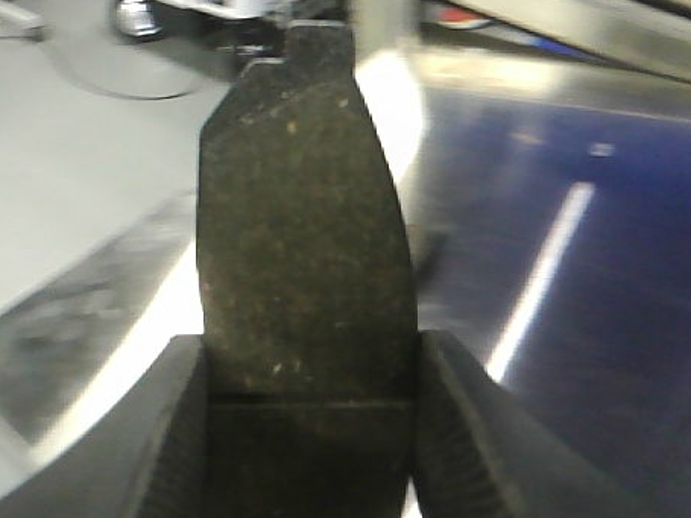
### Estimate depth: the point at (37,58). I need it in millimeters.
2501

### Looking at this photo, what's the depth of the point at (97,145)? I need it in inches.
81.5

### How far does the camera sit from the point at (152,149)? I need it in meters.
2.033

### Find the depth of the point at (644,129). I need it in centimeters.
56.2

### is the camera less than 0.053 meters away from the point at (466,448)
no

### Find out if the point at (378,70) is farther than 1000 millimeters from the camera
no

